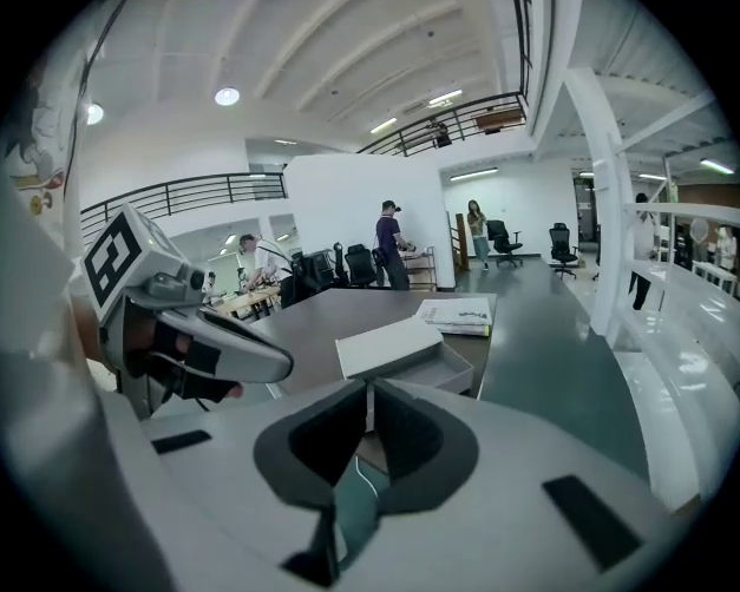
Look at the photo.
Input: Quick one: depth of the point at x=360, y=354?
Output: Approx. 1.3 feet.
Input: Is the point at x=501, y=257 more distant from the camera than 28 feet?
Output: No.
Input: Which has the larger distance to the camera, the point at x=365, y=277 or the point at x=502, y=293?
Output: The point at x=365, y=277.
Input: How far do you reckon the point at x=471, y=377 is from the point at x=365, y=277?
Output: Approx. 10.1 feet.
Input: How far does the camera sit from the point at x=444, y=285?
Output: Approx. 9.1 feet.
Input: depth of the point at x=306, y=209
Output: Approx. 12.2 feet.
